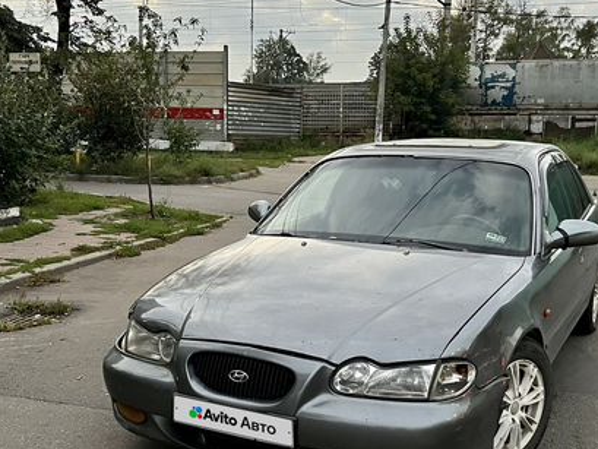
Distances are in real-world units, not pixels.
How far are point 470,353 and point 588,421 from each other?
1616 millimetres

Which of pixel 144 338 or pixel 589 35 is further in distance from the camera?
pixel 589 35

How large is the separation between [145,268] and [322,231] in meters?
4.85

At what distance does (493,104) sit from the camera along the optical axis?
39.5m

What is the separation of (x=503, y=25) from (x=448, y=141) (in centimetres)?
6244

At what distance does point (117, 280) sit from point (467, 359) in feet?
19.1

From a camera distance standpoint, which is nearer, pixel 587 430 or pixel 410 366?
pixel 410 366

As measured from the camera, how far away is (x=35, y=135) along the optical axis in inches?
497

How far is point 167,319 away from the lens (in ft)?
11.4

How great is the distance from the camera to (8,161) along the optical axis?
12323mm

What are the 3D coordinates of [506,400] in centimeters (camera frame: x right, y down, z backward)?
(95, 80, -346)

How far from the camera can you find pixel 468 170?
4.77m

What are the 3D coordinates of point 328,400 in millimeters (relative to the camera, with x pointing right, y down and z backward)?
(115, 689, -2975)

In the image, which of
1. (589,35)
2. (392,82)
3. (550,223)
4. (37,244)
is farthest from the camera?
(589,35)

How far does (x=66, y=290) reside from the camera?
771cm

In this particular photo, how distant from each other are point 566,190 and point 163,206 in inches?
375

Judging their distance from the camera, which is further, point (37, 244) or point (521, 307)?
point (37, 244)

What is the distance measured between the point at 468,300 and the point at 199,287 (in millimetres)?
1288

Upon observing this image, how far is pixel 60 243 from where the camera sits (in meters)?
10.2

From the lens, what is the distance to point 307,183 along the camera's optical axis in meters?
5.13

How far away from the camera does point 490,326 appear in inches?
129

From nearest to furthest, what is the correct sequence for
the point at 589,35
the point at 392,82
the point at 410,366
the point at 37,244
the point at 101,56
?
the point at 410,366 < the point at 37,244 < the point at 101,56 < the point at 392,82 < the point at 589,35

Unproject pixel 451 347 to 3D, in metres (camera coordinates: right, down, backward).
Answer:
(0.61, 0.50, -3.08)
